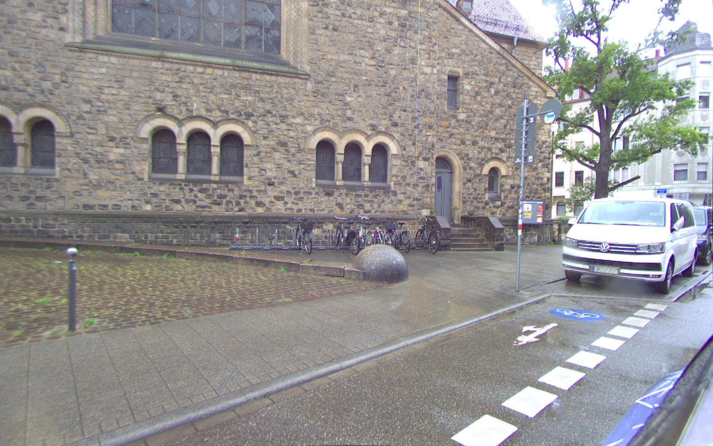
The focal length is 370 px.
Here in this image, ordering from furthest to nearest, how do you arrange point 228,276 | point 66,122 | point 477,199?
point 477,199 → point 66,122 → point 228,276

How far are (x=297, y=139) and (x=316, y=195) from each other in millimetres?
1976

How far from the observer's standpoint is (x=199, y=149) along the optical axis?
12281 millimetres

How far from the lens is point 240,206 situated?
12.3 m

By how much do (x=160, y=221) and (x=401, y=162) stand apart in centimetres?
846

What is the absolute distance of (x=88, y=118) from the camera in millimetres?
11038

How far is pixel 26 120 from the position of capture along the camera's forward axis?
1064cm

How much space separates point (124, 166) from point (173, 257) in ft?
14.3

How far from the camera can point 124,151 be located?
37.1 feet

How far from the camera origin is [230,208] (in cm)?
1218

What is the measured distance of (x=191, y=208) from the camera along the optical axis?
467 inches

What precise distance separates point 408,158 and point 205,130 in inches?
283

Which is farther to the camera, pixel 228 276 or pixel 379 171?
pixel 379 171

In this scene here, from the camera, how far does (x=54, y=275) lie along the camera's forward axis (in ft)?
21.3

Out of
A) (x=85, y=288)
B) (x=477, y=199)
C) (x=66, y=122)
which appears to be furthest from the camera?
(x=477, y=199)

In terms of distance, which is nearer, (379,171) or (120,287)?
(120,287)

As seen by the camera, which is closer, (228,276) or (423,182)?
(228,276)

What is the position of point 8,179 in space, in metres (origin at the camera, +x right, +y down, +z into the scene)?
(-9.79, -1.07, 10.52)

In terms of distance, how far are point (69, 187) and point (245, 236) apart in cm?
523

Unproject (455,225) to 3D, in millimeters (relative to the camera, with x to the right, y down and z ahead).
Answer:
(4421, 258, 15708)

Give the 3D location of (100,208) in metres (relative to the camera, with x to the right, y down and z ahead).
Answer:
(-7.61, -0.29, 11.18)

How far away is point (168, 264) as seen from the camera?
814cm

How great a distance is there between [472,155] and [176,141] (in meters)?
11.6
